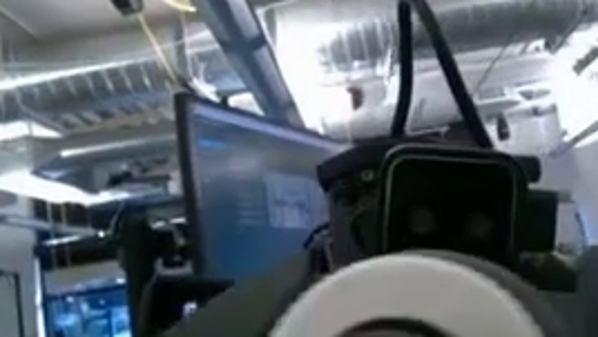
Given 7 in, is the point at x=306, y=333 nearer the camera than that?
Yep.

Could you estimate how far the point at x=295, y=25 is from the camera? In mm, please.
3862 mm.

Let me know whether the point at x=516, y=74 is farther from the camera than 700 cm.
Nope.

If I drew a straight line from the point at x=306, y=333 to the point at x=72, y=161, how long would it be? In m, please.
5.164 m.

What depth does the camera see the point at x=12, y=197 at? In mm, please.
5191 mm.

